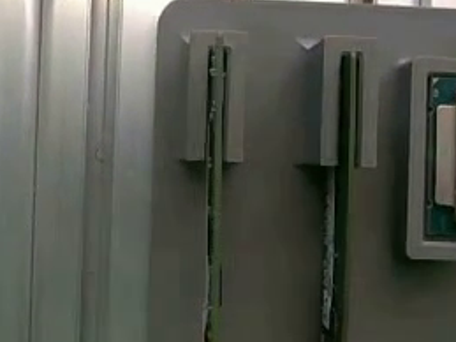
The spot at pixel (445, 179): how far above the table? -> Its height is 0.8 inches.
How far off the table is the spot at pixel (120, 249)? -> It's 0.0 inches up.
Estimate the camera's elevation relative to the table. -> The camera is at 8.5 inches.
